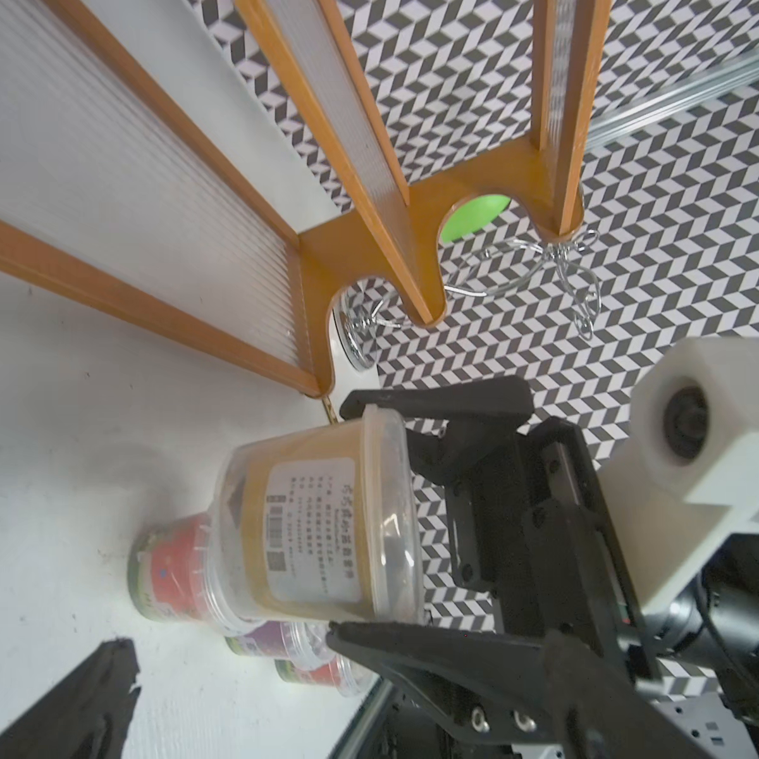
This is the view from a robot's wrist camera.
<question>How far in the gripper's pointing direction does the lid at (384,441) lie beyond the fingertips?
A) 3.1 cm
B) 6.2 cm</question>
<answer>B</answer>
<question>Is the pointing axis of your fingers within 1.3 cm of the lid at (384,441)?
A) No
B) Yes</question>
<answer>A</answer>
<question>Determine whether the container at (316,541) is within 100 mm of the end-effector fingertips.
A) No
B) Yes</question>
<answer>B</answer>
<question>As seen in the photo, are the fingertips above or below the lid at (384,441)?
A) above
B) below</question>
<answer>B</answer>
